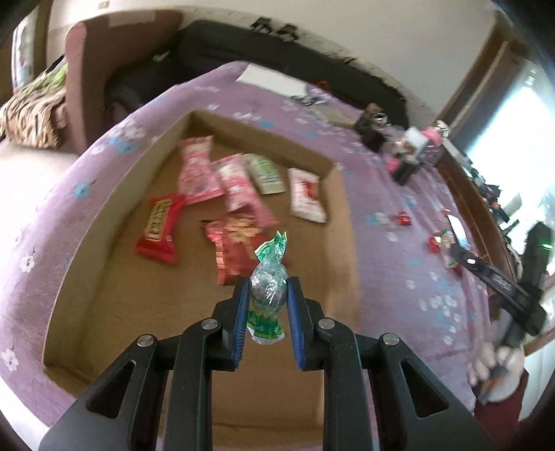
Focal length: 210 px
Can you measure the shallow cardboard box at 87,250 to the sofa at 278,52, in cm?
Around 154.6 cm
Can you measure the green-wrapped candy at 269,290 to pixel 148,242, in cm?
Around 9.6 cm
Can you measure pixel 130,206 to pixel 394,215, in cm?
Around 37.5 cm
